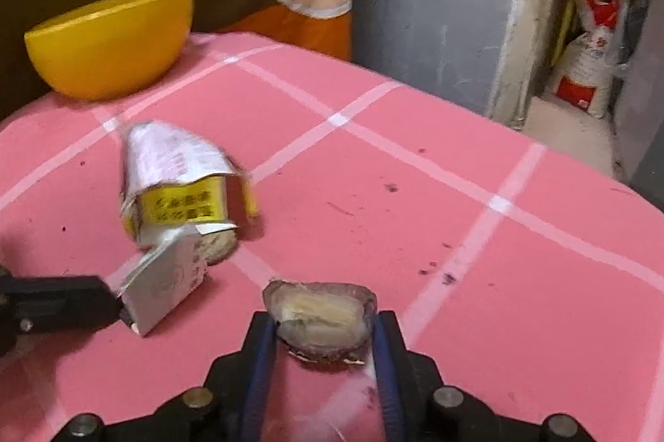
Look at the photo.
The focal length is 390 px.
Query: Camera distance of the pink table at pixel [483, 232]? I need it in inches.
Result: About 6.5in.
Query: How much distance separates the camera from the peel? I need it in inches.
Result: About 4.4in.
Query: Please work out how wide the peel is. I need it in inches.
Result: About 1.2in.
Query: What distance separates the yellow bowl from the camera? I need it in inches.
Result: About 7.8in.
